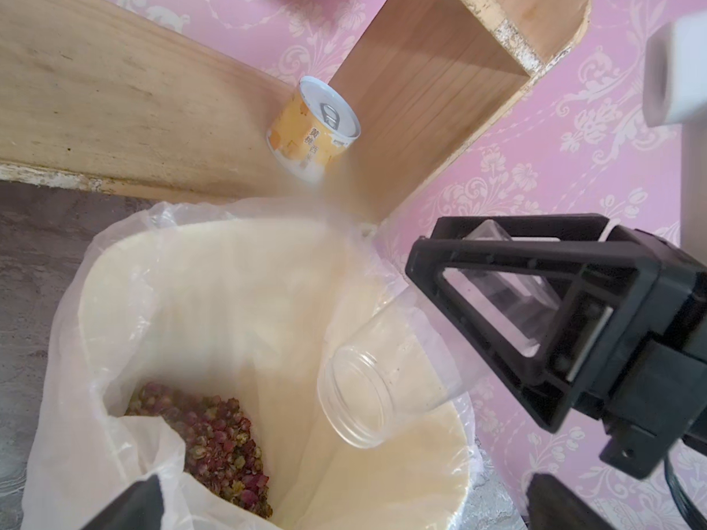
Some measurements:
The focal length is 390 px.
From where the picture was taken, pixel (176, 400) is about 38 cm away.
The vector from pixel (538, 96) to pixel (236, 277) has a length of 67 cm.
Taking pixel (236, 277) as the reference, pixel (538, 96) is farther away by 44 cm.
The z-distance from the camera to pixel (590, 89) is 66 cm.
Measured from the camera, pixel (310, 47) is 53 cm away.
The camera depth at pixel (174, 236) is 20 cm.
Measured point to point, pixel (176, 400) and pixel (310, 47) are 44 cm apart.
Pixel (590, 89) lies at a distance from pixel (638, 252) of about 67 cm.
